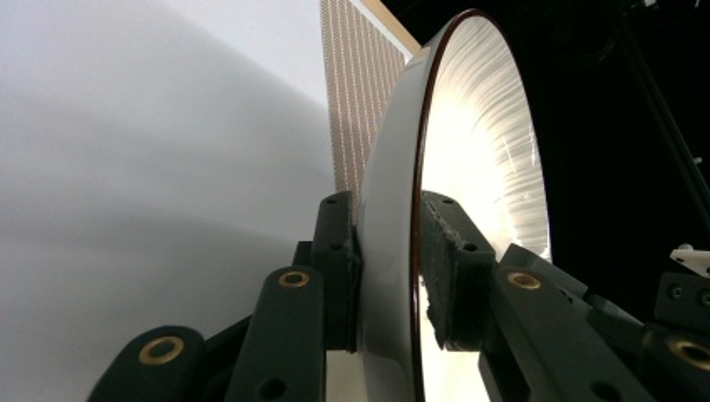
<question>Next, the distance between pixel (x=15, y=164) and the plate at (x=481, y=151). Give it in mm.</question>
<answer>About 200 millimetres.</answer>
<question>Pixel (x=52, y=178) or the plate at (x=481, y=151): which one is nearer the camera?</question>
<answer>Pixel (x=52, y=178).</answer>
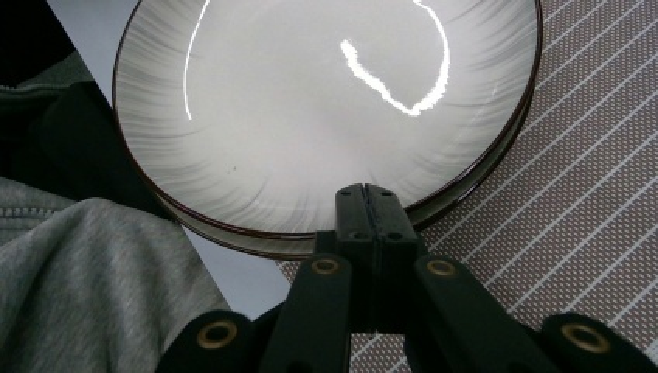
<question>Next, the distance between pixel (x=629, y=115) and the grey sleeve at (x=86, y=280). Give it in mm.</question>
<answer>About 274 millimetres.</answer>
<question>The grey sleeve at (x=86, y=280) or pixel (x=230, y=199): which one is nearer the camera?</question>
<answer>Pixel (x=230, y=199).</answer>
